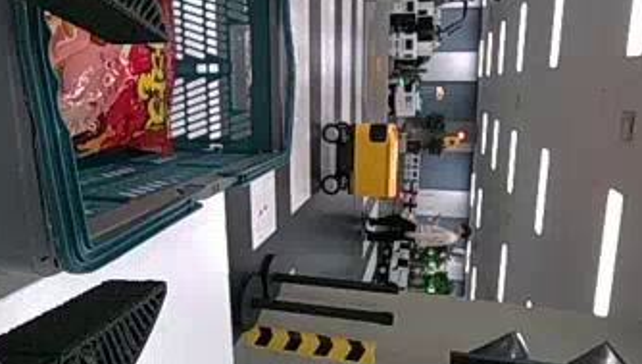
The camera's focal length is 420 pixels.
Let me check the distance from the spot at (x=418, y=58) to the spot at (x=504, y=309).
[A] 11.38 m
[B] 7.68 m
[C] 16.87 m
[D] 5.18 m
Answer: B
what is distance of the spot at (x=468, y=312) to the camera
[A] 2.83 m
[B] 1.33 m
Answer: A
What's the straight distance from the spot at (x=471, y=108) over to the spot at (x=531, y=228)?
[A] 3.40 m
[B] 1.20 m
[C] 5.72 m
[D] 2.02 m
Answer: C
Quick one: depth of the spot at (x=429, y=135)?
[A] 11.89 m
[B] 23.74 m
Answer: A
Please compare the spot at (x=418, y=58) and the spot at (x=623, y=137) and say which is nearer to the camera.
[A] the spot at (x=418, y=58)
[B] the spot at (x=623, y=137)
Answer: B
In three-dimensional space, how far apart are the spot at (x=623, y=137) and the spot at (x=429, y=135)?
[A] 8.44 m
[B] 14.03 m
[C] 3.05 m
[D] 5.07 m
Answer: A
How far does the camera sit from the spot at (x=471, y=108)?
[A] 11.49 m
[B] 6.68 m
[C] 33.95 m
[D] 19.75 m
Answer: A
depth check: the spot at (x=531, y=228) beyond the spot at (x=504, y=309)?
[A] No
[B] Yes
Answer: B
